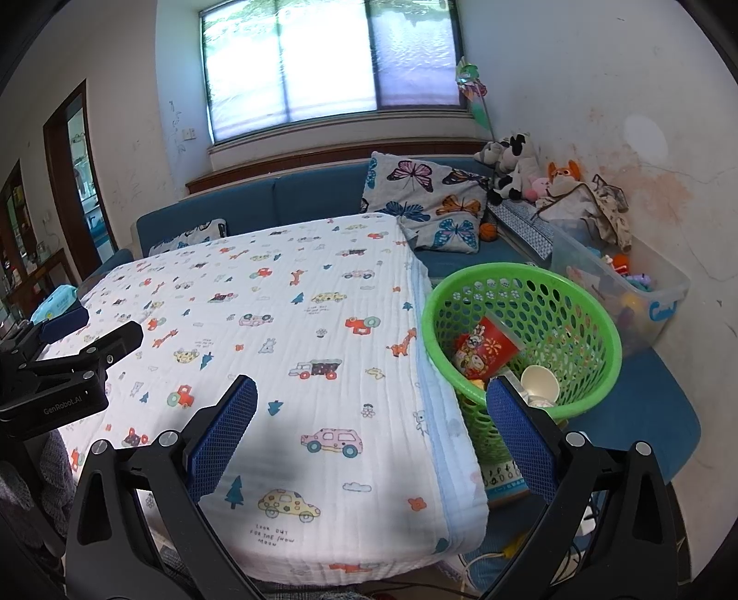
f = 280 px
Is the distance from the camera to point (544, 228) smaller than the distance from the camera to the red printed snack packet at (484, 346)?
no
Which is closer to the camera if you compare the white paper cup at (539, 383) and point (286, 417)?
point (286, 417)
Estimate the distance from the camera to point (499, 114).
about 51.0 inches
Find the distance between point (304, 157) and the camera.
about 60.2 inches
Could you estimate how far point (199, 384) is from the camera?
about 11.1 inches
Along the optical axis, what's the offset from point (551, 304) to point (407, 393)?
about -5.3 inches
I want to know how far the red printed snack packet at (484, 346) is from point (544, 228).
about 30.7 inches
